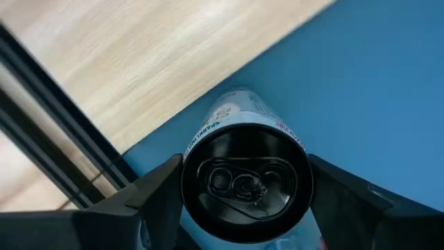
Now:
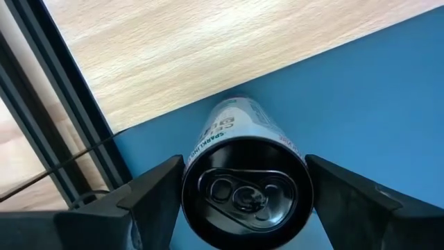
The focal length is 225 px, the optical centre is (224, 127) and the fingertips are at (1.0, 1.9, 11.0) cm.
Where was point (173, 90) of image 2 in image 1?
[165, 101]
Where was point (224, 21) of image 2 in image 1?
[197, 22]
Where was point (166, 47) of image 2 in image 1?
[146, 64]
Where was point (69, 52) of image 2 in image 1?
[64, 90]
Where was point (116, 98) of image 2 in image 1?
[115, 121]
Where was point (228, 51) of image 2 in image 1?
[205, 51]
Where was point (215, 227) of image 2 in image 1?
[216, 215]
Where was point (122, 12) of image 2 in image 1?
[99, 43]
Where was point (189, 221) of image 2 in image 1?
[189, 212]
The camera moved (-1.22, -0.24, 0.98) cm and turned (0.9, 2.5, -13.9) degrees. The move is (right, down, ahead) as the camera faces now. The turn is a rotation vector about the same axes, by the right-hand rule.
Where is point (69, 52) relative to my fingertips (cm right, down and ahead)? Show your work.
In image 1: (64, 90)
Lens distortion: small
Without the rotation = (64, 90) rotated by (-0.9, -2.5, 13.9) degrees = (63, 53)
Parallax in x = 63 - 69 = -6 px, too small to triangulate
Depth by eye ≈ 17.0 cm
Right of the camera = (x - centre x) × depth / focal length = (69 - 224) × 17.0 / 225 = -11.7 cm
Down from the camera = (y - centre y) × depth / focal length = (52 - 127) × 17.0 / 225 = -5.7 cm
Offset = (right, down, depth) - fingertips = (-11.7, -5.7, 17.0) - (1.0, 1.9, 11.0) = (-12.7, -7.6, 6.0) cm
Between the fingers? no
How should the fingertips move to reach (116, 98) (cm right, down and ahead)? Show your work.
In image 1: (115, 121)
Lens distortion: small
Without the rotation = (115, 121) rotated by (-0.9, -2.5, 13.9) degrees = (107, 97)
Parallax in x = 107 - 116 = -9 px, too small to triangulate
Depth by eye ≈ 18.0 cm
Right of the camera = (x - centre x) × depth / focal length = (116 - 224) × 18.0 / 225 = -8.6 cm
Down from the camera = (y - centre y) × depth / focal length = (98 - 127) × 18.0 / 225 = -2.3 cm
Offset = (right, down, depth) - fingertips = (-8.6, -2.3, 18.0) - (1.0, 1.9, 11.0) = (-9.6, -4.2, 7.0) cm
Between the fingers? no
